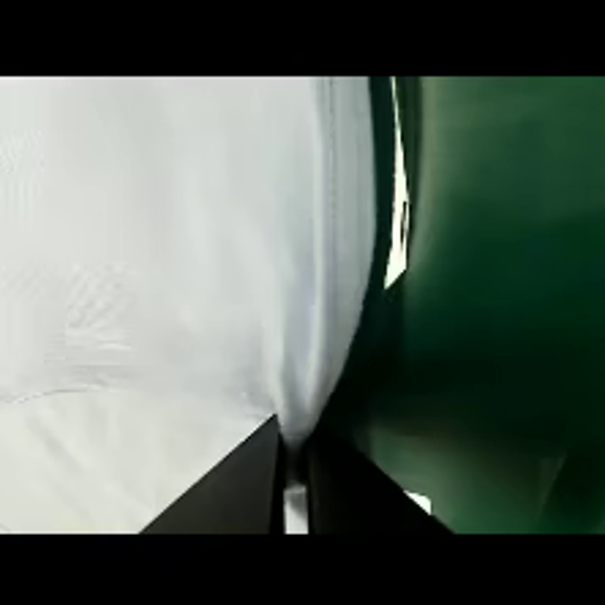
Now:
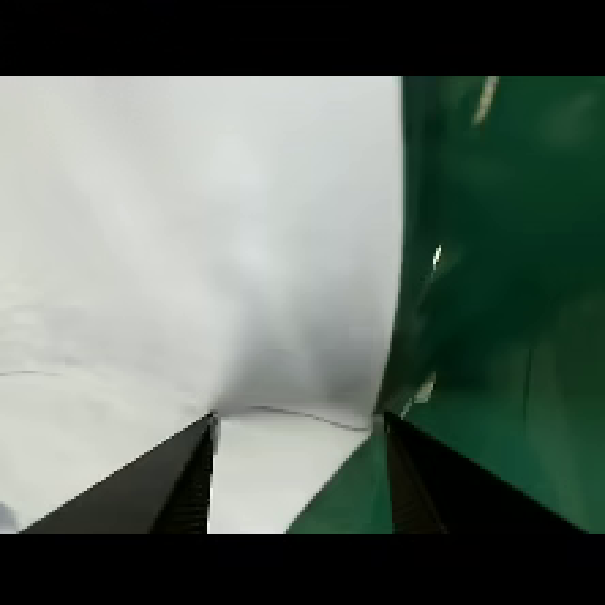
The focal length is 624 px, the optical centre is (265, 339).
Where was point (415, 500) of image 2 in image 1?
on the gripper
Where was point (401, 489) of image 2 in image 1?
on the gripper
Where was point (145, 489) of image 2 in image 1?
on the gripper
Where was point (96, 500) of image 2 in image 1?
on the gripper
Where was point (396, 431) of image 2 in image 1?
on the gripper
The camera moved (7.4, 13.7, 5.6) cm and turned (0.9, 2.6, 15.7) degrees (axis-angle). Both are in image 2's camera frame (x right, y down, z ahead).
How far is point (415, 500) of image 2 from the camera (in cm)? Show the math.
Match in image 1: it moves with the camera, so can't triangulate
Depth by eye ≈ 14.0 cm
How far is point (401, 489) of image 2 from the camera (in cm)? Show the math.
Match in image 1: it moves with the camera, so can't triangulate
Depth by eye ≈ 15.4 cm
